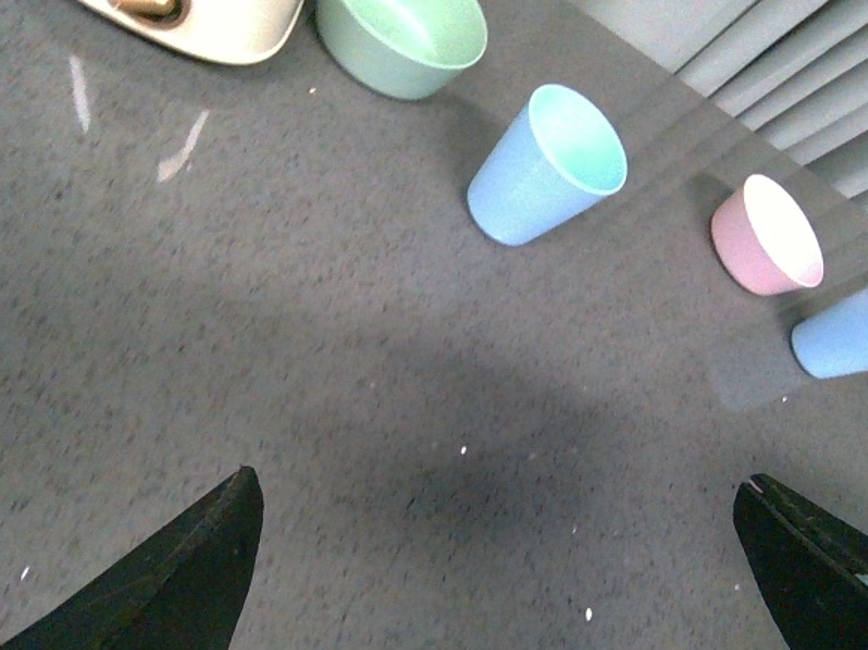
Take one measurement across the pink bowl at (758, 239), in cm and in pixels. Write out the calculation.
True span ≈ 10.0 cm
Edges: (736, 193), (794, 289)
Apparent span = √((794 − 736)² + (289 − 193)²) = 112 px
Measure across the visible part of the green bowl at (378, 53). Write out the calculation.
True span ≈ 10.4 cm
Edges: (329, 50), (484, 50)
Apparent span = 484 − 329 = 155 px
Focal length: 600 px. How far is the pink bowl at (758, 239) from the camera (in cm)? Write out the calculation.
Depth = focal length × true span / apparent span = 600 × 10.0 / 112 = 53.6 cm
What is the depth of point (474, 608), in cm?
29.3
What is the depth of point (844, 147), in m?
0.759
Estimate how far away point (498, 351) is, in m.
0.368
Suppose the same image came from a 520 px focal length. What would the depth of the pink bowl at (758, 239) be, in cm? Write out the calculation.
Depth = focal length × true span / apparent span = 520 × 10.0 / 112 = 46.4 cm
